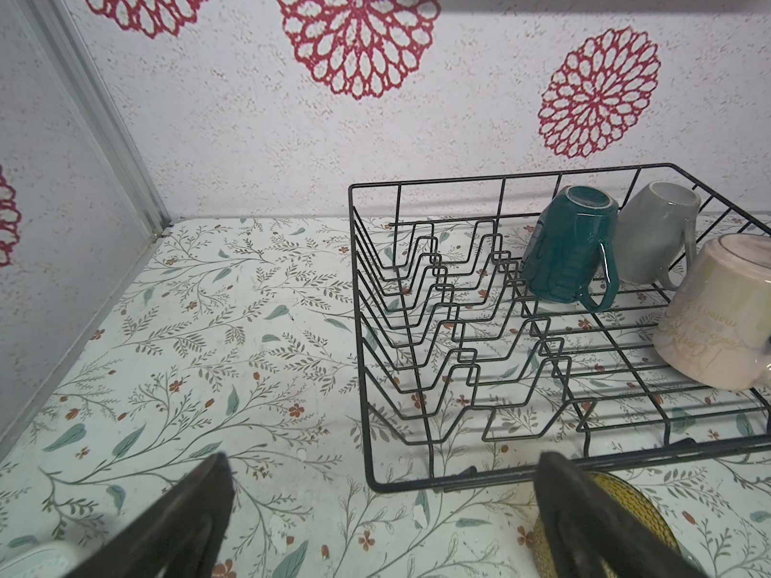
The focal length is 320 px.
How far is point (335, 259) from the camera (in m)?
0.475
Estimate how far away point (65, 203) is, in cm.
41.8
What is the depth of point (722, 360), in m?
0.302
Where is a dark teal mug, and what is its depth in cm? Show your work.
Pixel: (567, 249)
Opposite edges: (563, 302), (592, 188)
Apparent size = sqrt((592 - 563)^2 + (302 - 188)^2) = 118 px
Real size ≈ 12.4 cm
Depth = focal length * real size / apparent size = 320 * 12.4 / 118 = 33.6 cm
